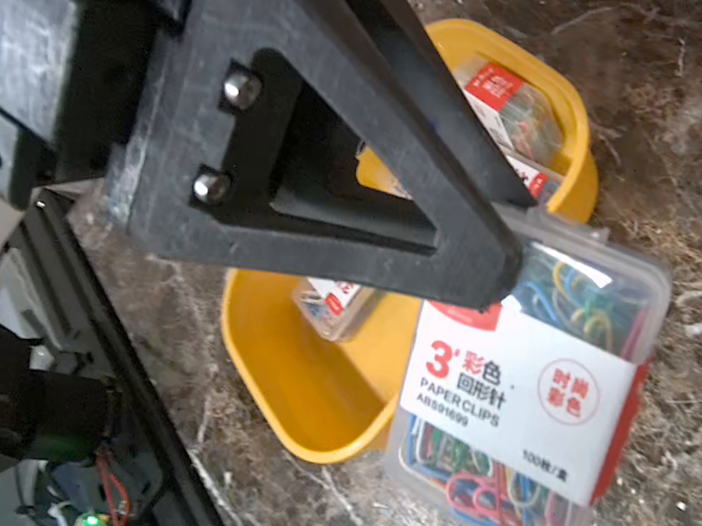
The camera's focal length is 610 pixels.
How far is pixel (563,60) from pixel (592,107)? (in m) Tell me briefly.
In the real scene, pixel (563,60) and pixel (592,107) are separated by 0.043 meters, point to point.
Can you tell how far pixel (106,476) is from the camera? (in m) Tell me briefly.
In camera coordinates, pixel (106,476) has a depth of 0.517 meters.
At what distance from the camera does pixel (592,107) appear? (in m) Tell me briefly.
The camera is separated from pixel (592,107) by 0.364 meters.
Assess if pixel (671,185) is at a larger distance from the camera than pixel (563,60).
No
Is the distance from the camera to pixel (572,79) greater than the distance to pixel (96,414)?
No
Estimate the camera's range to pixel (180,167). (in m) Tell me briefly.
Pixel (180,167) sits 0.133 meters from the camera.
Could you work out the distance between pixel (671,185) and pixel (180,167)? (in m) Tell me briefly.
Taking depth into account, pixel (671,185) and pixel (180,167) are 0.286 meters apart.
